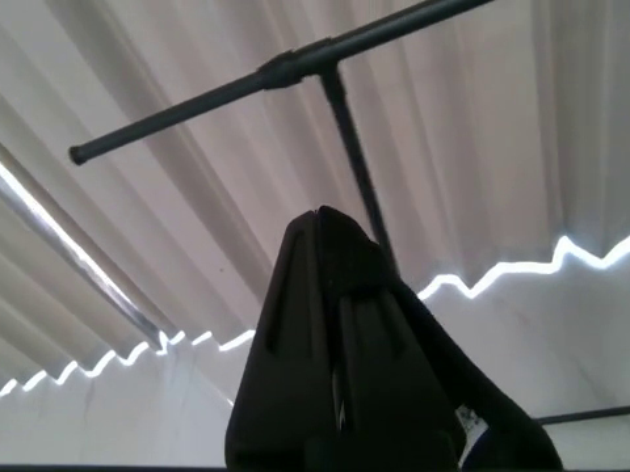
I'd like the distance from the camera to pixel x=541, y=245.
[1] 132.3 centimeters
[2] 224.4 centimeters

1

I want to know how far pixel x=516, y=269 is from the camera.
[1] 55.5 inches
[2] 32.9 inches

1

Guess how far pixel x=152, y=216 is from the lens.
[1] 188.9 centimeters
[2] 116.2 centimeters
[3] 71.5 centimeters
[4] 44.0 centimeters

2

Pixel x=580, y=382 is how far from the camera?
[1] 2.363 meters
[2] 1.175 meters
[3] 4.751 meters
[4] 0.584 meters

2

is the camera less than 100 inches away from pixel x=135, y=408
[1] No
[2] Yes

2

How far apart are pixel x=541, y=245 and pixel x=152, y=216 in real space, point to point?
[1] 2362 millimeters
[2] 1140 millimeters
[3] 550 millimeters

2

